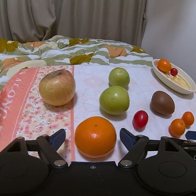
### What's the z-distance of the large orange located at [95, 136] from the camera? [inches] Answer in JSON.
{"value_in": 4.8}

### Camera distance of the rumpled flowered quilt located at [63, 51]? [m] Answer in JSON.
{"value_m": 0.840}

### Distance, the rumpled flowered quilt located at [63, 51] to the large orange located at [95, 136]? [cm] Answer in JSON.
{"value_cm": 88.1}

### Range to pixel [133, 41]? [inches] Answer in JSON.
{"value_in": 54.8}

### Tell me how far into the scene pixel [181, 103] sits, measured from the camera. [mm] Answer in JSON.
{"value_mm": 266}

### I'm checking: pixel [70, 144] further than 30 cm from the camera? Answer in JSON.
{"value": false}

